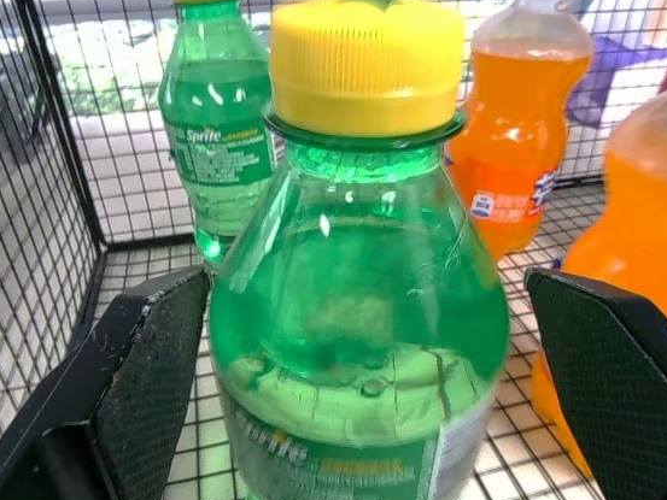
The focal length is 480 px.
Question: Can you see the bottle? True or false?
Answer: true

